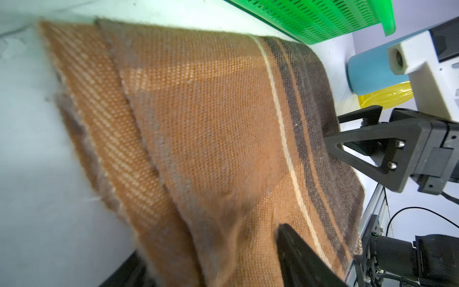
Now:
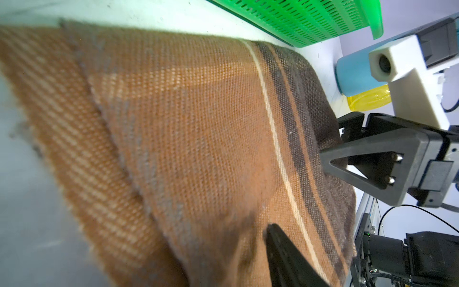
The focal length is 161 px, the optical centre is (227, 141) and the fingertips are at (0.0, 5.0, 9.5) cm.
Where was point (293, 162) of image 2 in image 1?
[298, 152]
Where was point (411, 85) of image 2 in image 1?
[425, 78]
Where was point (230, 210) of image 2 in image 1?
[231, 190]
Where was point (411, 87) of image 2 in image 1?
[425, 80]
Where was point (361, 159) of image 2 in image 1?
[373, 149]
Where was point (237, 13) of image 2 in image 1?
[248, 10]
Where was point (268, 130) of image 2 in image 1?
[276, 121]
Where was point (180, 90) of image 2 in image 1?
[192, 83]
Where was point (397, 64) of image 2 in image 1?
[407, 57]
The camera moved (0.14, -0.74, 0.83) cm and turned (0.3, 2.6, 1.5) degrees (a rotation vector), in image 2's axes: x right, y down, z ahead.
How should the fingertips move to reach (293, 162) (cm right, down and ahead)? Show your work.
Match in image 1: (298, 152)
Lens distortion: small, but non-square pixels can throw off triangulation
Depth: about 14.1 cm
Right of the camera: about 5.9 cm
Down from the camera: about 1.7 cm
From the fingertips = (right, down, depth) - fingertips = (5.9, 1.7, 14.1) - (0.0, 5.0, 9.5) = (5.9, -3.3, 4.6) cm
Is that point where the fingertips would close? no
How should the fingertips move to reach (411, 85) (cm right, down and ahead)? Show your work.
Match in image 1: (425, 78)
Lens distortion: small
Without the rotation = (425, 78) rotated by (-0.3, -2.6, -1.5) degrees = (406, 77)
Shift in y = 77 - 85 = -8 px, too small to triangulate
Depth: about 15.4 cm
Right of the camera: about 17.8 cm
Down from the camera: about -5.1 cm
From the fingertips = (right, down, depth) - fingertips = (17.8, -5.1, 15.4) - (0.0, 5.0, 9.5) = (17.8, -10.1, 5.9) cm
Is that point where the fingertips would close? no
